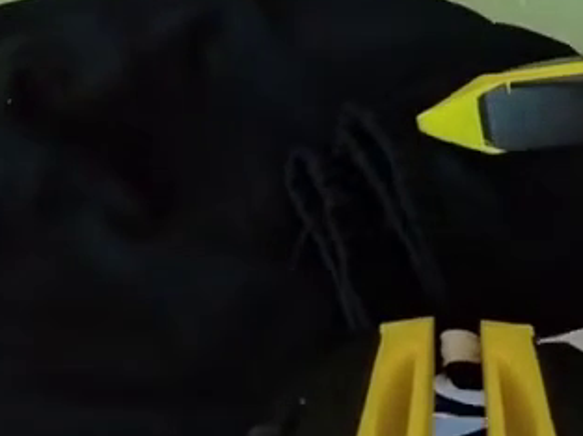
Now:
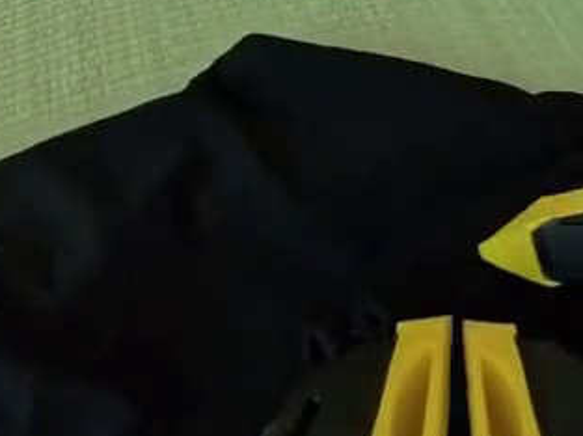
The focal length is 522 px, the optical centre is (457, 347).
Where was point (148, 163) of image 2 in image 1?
[170, 11]
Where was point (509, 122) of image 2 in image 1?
[471, 38]
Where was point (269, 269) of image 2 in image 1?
[263, 107]
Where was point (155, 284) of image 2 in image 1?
[164, 103]
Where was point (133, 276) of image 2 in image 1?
[145, 94]
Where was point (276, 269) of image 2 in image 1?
[269, 109]
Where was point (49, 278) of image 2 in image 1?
[68, 86]
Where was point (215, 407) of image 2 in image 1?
[203, 207]
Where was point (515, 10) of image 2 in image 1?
out of view
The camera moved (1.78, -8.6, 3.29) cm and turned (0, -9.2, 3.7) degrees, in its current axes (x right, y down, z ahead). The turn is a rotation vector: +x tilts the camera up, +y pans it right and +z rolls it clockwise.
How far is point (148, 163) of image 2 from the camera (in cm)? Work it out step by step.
Match in image 1: (170, 11)
Lens distortion: too large to triangulate
Depth by eye ~ 21.7 cm
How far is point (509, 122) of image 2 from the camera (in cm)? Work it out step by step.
Match in image 1: (471, 38)
Lens distortion: too large to triangulate
Depth by eye ~ 29.1 cm
